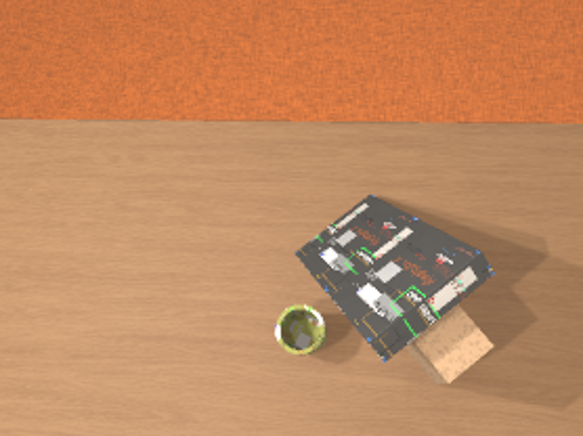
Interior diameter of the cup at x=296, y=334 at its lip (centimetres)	4
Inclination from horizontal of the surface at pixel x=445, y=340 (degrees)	0
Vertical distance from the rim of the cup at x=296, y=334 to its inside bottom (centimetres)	5
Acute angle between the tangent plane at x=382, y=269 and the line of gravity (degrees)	40
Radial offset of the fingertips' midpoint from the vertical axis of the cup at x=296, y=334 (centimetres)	12
